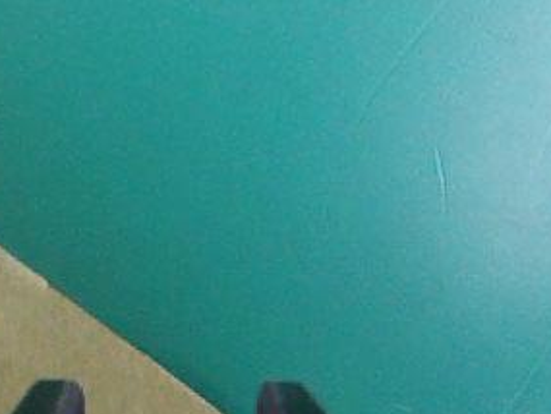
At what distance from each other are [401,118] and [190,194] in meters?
0.066

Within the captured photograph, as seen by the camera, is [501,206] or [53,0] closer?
[501,206]

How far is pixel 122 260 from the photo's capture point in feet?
0.959

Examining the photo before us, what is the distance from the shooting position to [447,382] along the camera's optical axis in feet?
0.833

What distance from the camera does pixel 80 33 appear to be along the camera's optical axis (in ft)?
0.999

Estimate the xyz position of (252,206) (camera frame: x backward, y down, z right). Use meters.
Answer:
(-0.278, 0.000, -0.007)

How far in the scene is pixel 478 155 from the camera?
0.256 metres

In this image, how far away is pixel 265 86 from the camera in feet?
0.918

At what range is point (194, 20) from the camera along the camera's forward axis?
290 millimetres

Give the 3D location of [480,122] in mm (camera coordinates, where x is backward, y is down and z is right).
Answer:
(-256, -22, 52)

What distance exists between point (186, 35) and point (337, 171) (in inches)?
2.55

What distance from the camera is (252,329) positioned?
275 millimetres

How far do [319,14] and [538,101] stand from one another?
65 mm

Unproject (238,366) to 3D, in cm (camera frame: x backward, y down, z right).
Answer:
(-27.5, 4.6, -1.1)

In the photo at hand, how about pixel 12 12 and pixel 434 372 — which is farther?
pixel 12 12

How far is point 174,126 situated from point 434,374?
104 millimetres

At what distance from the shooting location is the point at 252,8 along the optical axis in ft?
0.929

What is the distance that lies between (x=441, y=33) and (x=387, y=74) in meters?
0.017

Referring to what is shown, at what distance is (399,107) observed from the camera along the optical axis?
26.5 centimetres

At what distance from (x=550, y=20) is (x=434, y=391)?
99 mm
